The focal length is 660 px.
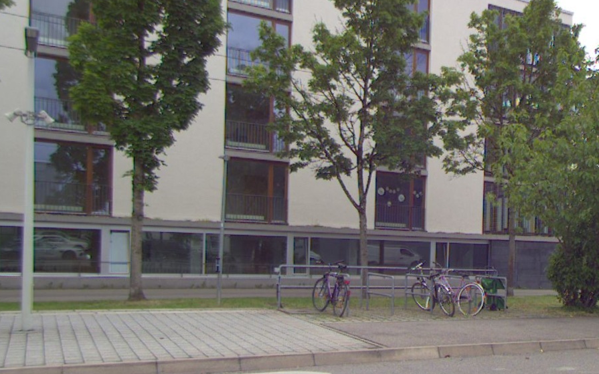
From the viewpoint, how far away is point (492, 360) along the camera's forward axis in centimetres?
890

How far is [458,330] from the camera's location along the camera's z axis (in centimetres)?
1049

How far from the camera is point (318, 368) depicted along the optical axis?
8111 millimetres

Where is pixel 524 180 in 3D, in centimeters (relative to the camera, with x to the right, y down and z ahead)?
(463, -15, 1316)

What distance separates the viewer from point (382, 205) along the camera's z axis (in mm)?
31740

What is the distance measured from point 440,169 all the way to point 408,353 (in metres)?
21.2

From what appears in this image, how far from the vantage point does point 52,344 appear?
344 inches

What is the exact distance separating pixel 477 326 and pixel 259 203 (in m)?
19.1

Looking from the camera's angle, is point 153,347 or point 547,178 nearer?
point 153,347

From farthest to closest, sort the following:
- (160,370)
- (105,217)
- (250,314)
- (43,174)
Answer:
(43,174), (105,217), (250,314), (160,370)

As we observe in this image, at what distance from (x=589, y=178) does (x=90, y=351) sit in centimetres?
1086

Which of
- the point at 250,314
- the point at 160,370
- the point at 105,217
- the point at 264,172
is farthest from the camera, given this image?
the point at 264,172

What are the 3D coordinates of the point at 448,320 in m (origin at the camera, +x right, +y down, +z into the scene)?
(2.78, 2.39, 11.99)

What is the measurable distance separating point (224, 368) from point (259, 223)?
1695 cm

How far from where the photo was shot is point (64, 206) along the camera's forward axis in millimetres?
24244

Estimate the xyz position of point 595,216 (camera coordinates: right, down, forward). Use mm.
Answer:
(7130, 634, 15054)

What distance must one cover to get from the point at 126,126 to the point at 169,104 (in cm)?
120

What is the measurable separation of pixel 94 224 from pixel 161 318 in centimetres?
1261

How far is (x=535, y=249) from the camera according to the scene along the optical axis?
98.0ft

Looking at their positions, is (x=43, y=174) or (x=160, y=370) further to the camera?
(x=43, y=174)

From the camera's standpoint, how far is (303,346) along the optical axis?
29.0 ft

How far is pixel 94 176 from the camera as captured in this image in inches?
1075

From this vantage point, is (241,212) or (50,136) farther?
(241,212)
